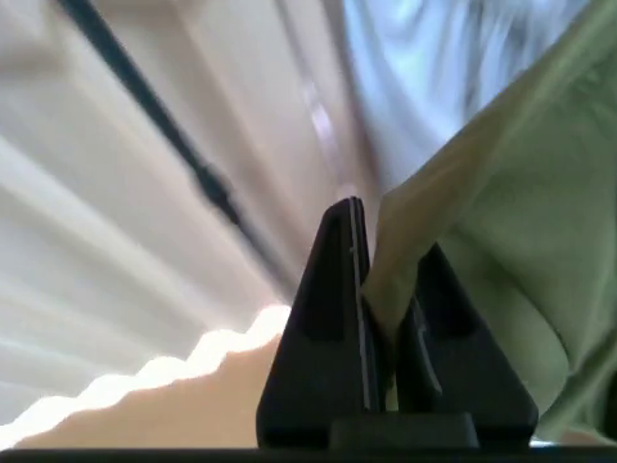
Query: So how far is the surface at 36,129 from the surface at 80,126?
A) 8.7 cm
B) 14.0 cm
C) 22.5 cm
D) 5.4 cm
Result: D) 5.4 cm
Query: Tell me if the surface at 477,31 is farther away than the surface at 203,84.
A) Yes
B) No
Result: B) No
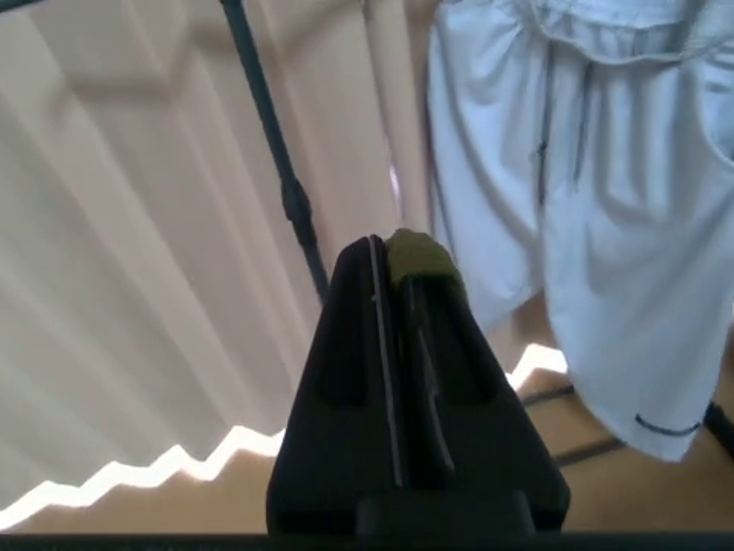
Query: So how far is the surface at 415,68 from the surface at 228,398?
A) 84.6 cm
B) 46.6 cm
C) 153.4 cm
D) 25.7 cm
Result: A) 84.6 cm
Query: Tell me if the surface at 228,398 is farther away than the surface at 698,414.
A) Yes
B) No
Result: A) Yes
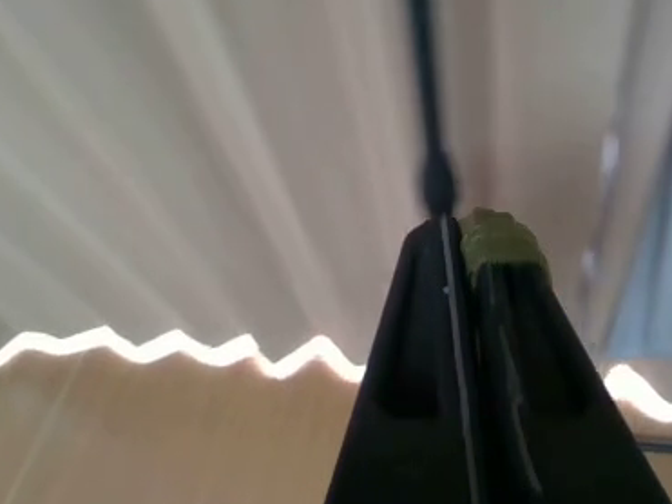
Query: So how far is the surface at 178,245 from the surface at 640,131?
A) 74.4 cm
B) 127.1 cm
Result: A) 74.4 cm
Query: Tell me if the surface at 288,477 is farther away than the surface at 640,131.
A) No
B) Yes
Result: B) Yes
